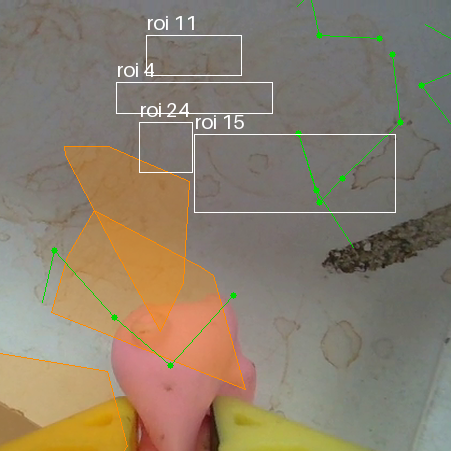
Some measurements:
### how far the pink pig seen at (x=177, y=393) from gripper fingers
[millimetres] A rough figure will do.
15 millimeters.

